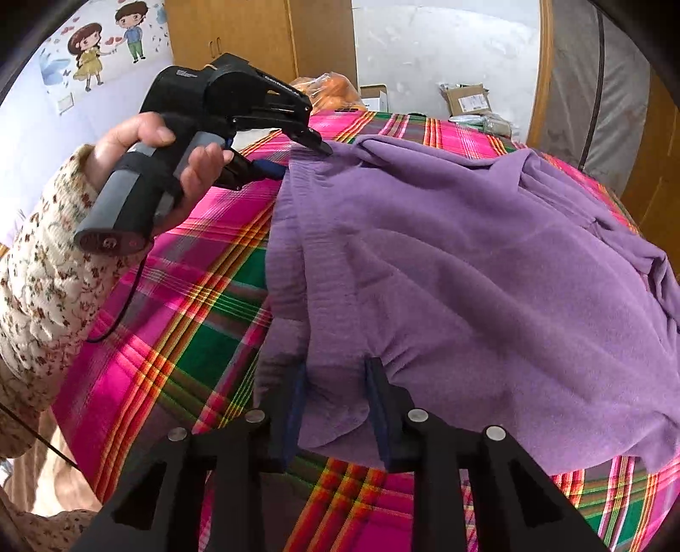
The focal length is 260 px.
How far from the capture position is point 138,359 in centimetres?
14.9

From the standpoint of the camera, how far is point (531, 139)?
846 mm

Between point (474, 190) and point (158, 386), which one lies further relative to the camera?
point (474, 190)

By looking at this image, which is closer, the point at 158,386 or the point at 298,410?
the point at 298,410

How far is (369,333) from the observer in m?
0.133

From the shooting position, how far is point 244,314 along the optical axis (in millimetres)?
167

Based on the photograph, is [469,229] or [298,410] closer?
[298,410]

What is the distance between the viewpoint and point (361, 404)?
4.50 inches

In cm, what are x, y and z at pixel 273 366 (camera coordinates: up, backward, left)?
(-3.4, -12.3, 3.1)

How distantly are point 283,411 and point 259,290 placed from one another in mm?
113

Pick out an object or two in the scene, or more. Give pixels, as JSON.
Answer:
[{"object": "floral sleeve", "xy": [47, 272]}]

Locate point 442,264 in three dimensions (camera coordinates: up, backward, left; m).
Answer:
(0.021, -0.150, -0.064)

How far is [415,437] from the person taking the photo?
70 millimetres

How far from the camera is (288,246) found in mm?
169

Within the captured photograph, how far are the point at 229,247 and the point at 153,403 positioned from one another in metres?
0.142

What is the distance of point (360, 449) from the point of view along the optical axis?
11.0 cm

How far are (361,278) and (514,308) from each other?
0.094m

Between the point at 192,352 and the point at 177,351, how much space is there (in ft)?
0.046
